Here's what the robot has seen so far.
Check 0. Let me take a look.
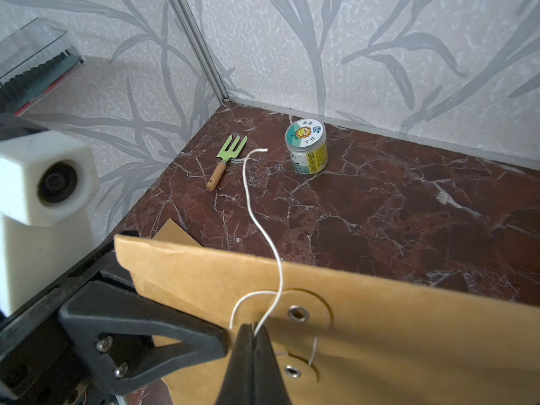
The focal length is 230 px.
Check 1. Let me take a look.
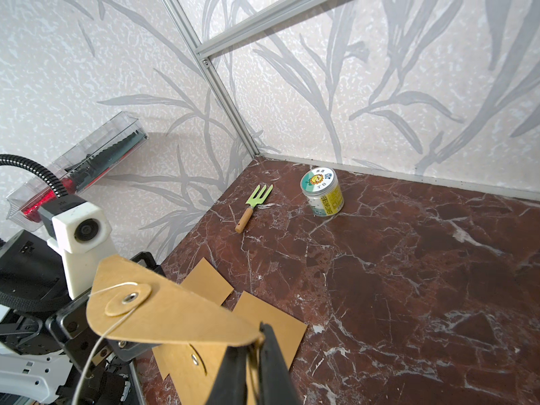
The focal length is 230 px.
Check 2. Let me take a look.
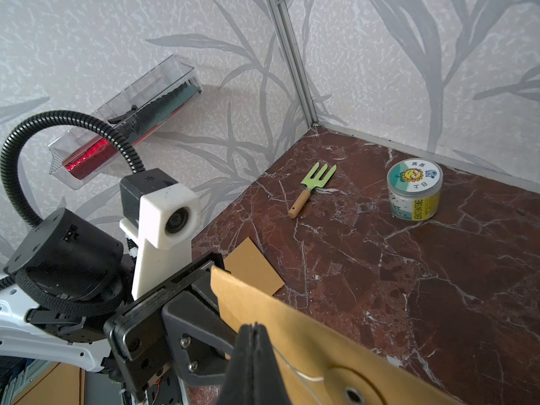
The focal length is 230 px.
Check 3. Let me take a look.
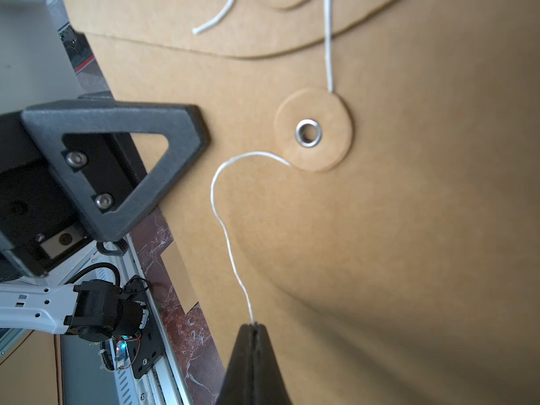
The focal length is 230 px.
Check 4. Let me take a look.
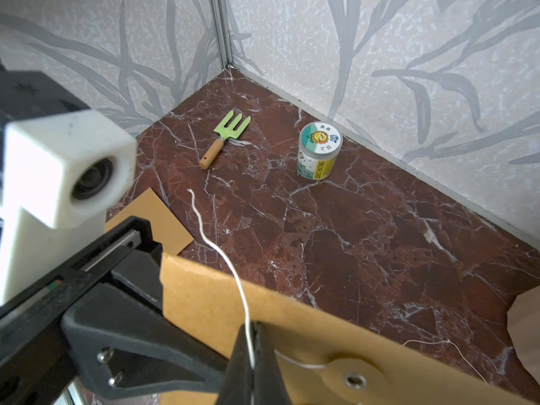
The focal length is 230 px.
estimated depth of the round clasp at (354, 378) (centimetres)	8.6
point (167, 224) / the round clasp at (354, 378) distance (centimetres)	45.9
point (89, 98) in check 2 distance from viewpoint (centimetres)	48.2
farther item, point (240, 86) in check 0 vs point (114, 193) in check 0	point (240, 86) in check 0
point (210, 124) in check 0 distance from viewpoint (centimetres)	75.0
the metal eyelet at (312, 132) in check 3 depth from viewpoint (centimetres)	7.2
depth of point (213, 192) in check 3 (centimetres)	10.1
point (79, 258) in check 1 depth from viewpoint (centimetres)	18.8
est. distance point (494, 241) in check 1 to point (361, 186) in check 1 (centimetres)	25.5
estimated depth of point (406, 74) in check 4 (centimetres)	45.3
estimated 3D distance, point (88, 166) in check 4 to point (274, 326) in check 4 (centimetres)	8.3
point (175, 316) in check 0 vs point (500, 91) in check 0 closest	point (175, 316) in check 0
